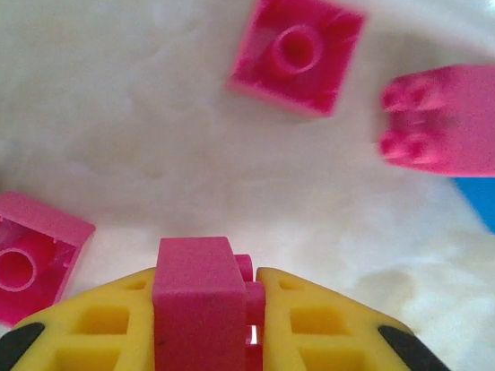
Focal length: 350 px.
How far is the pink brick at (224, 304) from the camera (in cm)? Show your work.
Real size ≈ 2.3 cm
Edge pixels: (153, 304), (264, 304)
Size in pixels = 264 − 153 = 111 px
Distance from the camera = focal length × real size / size in pixels = 350 × 2.3 / 111 = 7.3 cm
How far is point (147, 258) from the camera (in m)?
0.127
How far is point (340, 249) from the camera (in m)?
0.132
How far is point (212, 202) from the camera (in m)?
0.126
